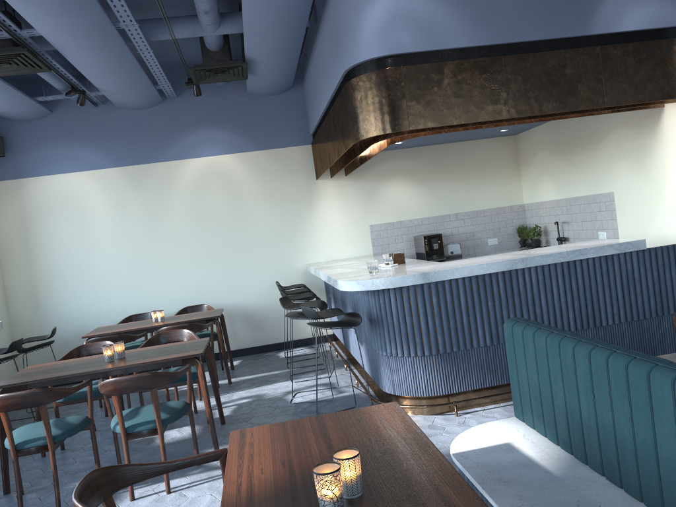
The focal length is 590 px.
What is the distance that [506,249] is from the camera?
815cm

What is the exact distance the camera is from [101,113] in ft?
24.6

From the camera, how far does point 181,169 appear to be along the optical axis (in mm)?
7650

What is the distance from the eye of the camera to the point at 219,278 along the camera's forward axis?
7750 mm

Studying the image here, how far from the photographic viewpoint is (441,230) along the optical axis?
8157 millimetres

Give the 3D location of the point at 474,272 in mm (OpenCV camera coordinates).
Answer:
(1035, 147, 4425)

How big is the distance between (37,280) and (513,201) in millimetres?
6464

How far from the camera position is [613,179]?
622cm

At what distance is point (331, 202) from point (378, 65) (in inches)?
135

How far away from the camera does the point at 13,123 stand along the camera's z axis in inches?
289

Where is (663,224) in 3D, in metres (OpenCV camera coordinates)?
(3.09, -0.28, 5.56)

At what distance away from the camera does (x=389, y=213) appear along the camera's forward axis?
8053 millimetres

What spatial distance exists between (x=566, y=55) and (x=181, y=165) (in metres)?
4.87

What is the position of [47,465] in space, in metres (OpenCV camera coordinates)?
(-2.25, 1.64, 4.54)

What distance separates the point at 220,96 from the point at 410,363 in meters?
4.81

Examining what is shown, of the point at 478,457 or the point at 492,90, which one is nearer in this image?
the point at 478,457

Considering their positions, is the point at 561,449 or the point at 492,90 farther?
the point at 492,90

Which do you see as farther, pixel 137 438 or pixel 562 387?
pixel 137 438

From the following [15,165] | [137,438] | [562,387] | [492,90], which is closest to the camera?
[562,387]

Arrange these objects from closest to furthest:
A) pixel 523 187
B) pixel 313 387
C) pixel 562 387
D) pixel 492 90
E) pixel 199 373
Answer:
pixel 562 387
pixel 199 373
pixel 492 90
pixel 313 387
pixel 523 187

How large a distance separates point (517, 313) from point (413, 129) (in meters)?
1.64

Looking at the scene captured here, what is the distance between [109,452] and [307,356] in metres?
2.99

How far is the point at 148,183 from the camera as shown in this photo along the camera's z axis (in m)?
7.60
